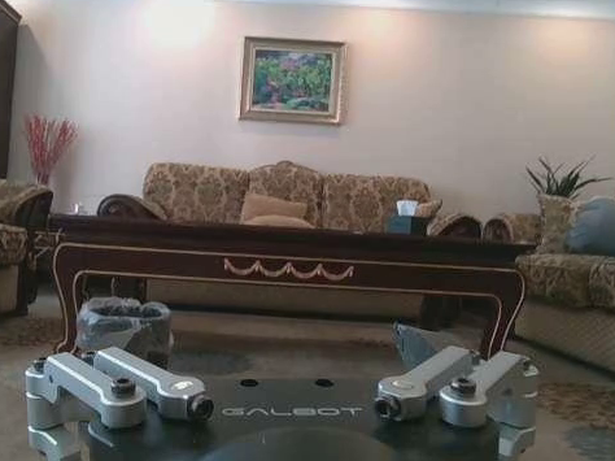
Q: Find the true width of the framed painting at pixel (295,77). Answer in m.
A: 0.79 m
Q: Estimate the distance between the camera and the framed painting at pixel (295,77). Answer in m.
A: 4.00 m
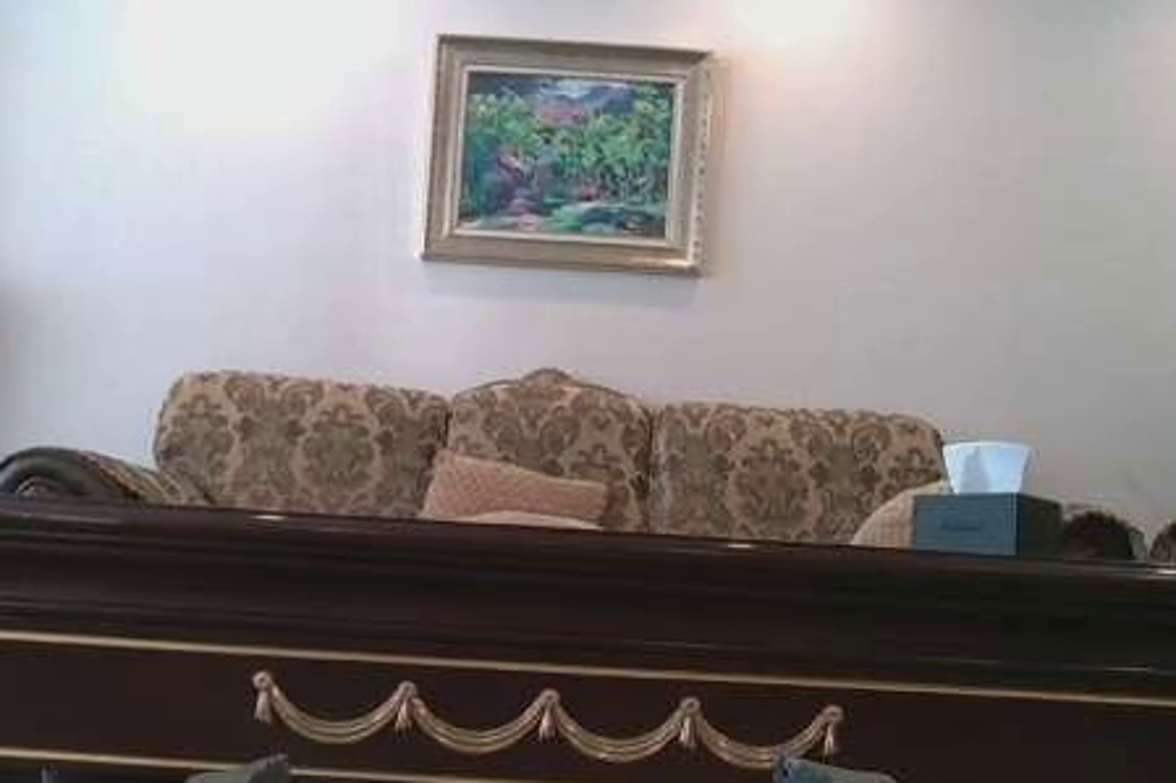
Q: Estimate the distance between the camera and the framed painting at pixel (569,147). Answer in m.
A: 2.99 m
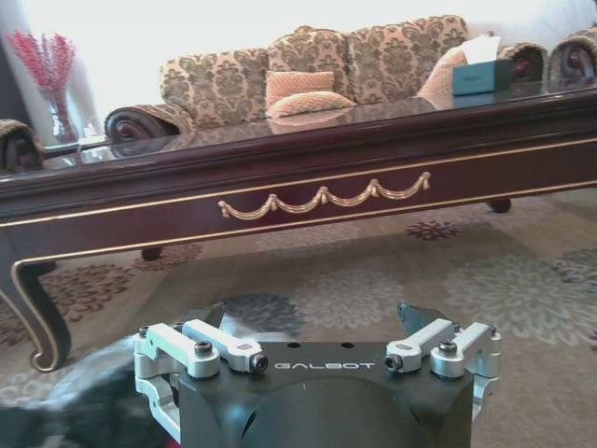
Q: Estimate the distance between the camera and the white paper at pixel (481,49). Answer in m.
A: 1.06 m
